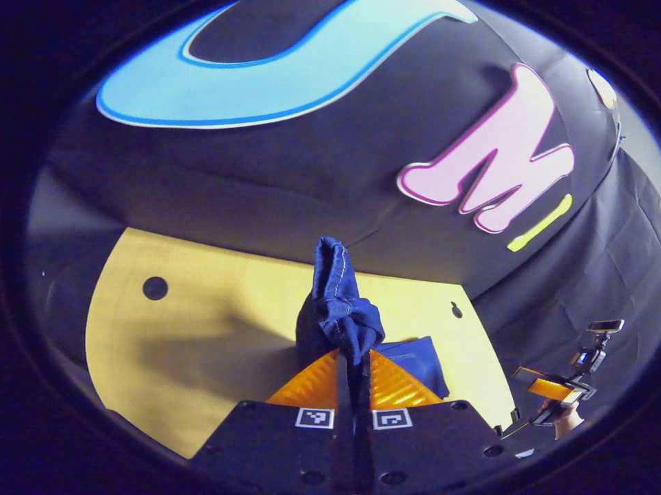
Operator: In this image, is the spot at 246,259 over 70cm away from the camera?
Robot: Nope.
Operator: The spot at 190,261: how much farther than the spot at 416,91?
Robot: About 25.4cm.
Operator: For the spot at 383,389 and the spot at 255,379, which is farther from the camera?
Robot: The spot at 255,379.
